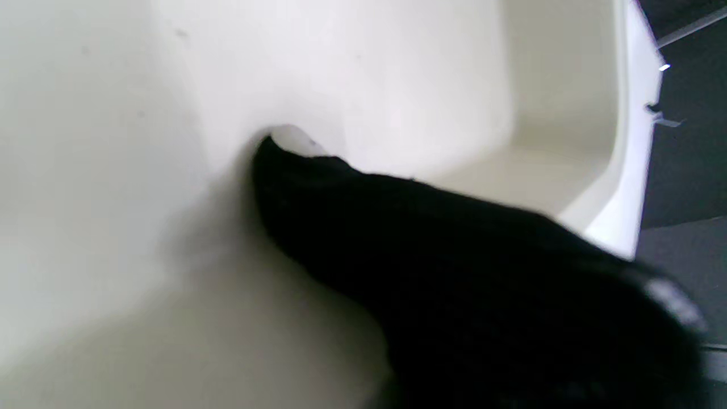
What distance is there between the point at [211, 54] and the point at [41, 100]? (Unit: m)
It comes to 0.052 m.
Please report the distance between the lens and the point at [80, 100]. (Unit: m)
Depth: 0.095 m.
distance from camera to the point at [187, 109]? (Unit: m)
Roughly 0.111 m from the viewpoint.
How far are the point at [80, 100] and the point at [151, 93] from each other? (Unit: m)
I'd say 0.020 m.
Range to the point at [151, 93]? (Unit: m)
That's 0.105 m.
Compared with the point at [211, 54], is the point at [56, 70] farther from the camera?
nope
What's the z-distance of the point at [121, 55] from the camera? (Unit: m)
0.099 m from the camera.
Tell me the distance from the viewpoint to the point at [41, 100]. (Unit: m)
Roughly 0.090 m from the viewpoint.
